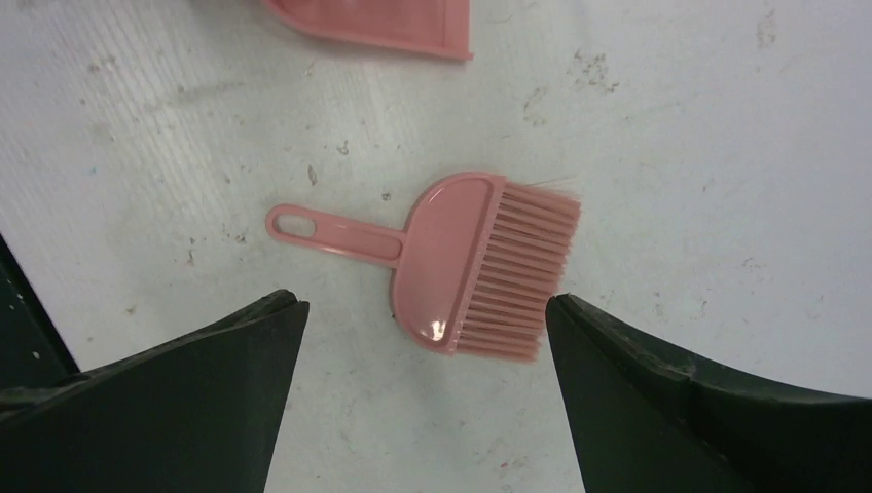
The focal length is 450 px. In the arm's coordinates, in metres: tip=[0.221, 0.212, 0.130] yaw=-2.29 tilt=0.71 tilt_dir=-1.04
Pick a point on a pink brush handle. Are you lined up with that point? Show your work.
Pink brush handle: at (358, 240)
Going straight down, the gripper lands at: (371, 233)
Offset right in the picture ≈ -0.008 m
Offset up in the picture ≈ -0.004 m
Picture right, in the arm's axes = (cos(yaw), sin(yaw)) = (cos(-2.29), sin(-2.29)) = (-0.659, -0.752)
Picture up, in the arm's axes = (-sin(yaw), cos(yaw)) = (0.752, -0.659)
Move = offset right × picture right + offset up × picture up = -0.008 × (-0.659, -0.752) + (-0.004) × (0.752, -0.659) = (0.002, 0.009) m
Goal = tip + move = (0.221, 0.212) + (0.002, 0.009) = (0.223, 0.221) m
Length of the move = √(0.002² + 0.009²) = 0.009 m
Lined up (within 0.02 m)? 0.009 < 0.02, so yes
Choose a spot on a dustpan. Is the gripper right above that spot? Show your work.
Dustpan: at (422, 26)
Going straight down, the gripper lands at: (371, 233)
Offset right in the picture ≈ 0.032 m
Offset up in the picture ≈ 0.120 m
Picture right, in the arm's axes = (cos(yaw), sin(yaw)) = (cos(-2.29), sin(-2.29)) = (-0.659, -0.752)
Picture up, in the arm's axes = (-sin(yaw), cos(yaw)) = (0.752, -0.659)
Move = offset right × picture right + offset up × picture up = 0.032 × (-0.659, -0.752) + 0.120 × (0.752, -0.659) = (0.069, -0.103) m
Goal = tip + move = (0.221, 0.212) + (0.069, -0.103) = (0.290, 0.109) m
Length of the move = √(0.069² + (-0.103)²) = 0.124 m
Lined up (within 0.02 m)? 0.124 ≥ 0.02, so no
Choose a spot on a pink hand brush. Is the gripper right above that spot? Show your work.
Pink hand brush: at (476, 254)
Going straight down, the gripper lands at: (371, 233)
Offset right in the picture ≈ 0.067 m
Offset up in the picture ≈ -0.017 m
Picture right, in the arm's axes = (cos(yaw), sin(yaw)) = (cos(-2.29), sin(-2.29)) = (-0.659, -0.752)
Picture up, in the arm's axes = (-sin(yaw), cos(yaw)) = (0.752, -0.659)
Move = offset right × picture right + offset up × picture up = 0.067 × (-0.659, -0.752) + (-0.017) × (0.752, -0.659) = (-0.057, -0.039) m
Goal = tip + move = (0.221, 0.212) + (-0.057, -0.039) = (0.164, 0.173) m
Length of the move = √((-0.057)² + (-0.039)²) = 0.069 m
Lined up (within 0.02 m)? 0.069 ≥ 0.02, so no
